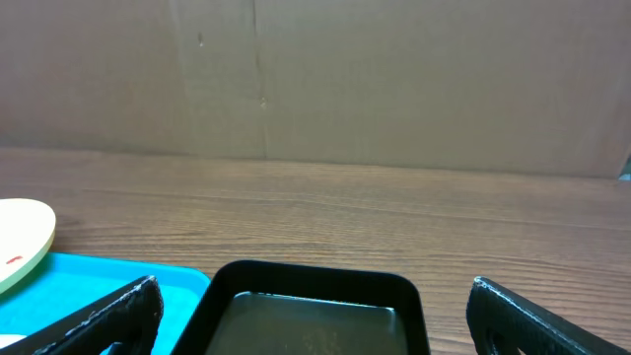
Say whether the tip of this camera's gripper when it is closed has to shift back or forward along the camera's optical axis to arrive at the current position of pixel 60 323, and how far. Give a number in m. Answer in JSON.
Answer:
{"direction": "back", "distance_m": 0.030}

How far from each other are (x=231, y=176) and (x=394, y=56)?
1.155 feet

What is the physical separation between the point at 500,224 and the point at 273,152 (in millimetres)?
410

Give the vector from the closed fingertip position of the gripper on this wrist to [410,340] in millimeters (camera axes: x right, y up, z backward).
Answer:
(81, -101, -168)

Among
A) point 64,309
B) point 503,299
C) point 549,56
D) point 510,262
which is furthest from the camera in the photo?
point 549,56

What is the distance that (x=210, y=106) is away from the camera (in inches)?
24.05

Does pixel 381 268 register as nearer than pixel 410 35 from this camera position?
Yes

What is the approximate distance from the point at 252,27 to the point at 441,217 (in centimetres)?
42.9

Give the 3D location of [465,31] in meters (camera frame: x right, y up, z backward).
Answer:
(0.241, 0.228, -0.499)

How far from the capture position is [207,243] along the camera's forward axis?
40.8 cm

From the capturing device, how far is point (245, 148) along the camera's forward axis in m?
0.644

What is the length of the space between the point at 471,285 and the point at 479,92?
13.55 inches

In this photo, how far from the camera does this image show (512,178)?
0.572 metres

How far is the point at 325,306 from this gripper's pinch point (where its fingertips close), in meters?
0.236

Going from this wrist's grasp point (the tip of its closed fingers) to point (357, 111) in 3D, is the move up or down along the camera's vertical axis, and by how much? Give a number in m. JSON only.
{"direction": "up", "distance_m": 0.151}

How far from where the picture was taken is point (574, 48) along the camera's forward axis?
1.609 ft

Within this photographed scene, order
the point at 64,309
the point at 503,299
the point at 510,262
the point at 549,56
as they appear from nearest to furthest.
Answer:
the point at 503,299 → the point at 64,309 → the point at 510,262 → the point at 549,56

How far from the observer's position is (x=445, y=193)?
523 mm

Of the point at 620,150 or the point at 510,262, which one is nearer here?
the point at 510,262

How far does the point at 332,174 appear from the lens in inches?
23.19

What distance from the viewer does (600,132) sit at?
0.541 m

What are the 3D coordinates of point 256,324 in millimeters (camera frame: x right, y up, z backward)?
(-51, -136, -292)

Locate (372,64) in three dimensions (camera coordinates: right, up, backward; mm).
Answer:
(101, 189, -540)

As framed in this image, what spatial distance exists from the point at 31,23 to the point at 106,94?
167 millimetres

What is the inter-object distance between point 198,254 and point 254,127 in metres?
0.301

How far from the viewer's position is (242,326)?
28.9 centimetres
